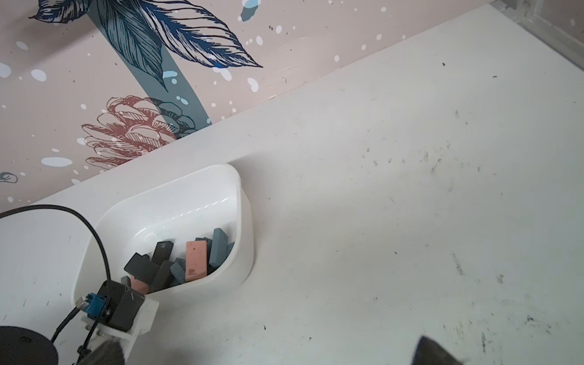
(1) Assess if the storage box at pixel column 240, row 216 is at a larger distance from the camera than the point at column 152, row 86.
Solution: no
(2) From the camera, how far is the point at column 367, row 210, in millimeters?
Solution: 368 millimeters, roughly.
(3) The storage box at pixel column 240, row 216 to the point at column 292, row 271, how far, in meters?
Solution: Straight line: 0.087 meters.
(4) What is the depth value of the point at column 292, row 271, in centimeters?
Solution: About 35.3 centimeters.
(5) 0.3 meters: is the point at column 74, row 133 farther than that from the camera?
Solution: yes
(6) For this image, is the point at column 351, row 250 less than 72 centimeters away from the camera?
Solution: yes
